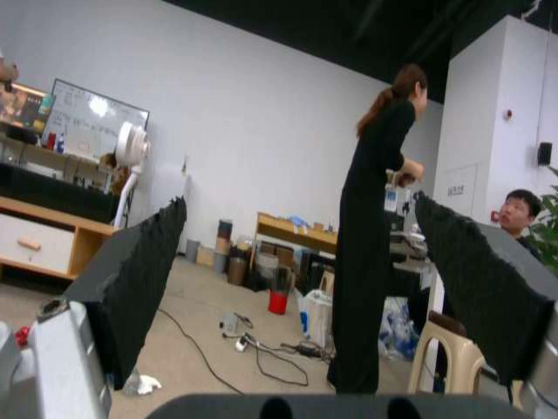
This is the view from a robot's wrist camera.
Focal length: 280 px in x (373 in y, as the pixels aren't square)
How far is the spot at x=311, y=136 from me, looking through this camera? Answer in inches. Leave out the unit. 207.3
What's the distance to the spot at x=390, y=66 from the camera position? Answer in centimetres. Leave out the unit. 559.6
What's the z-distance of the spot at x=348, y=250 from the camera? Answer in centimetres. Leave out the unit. 134.0
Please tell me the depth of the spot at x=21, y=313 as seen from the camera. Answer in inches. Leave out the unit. 57.8
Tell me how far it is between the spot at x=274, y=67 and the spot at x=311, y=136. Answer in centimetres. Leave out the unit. 117.7
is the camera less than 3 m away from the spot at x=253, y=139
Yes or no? no
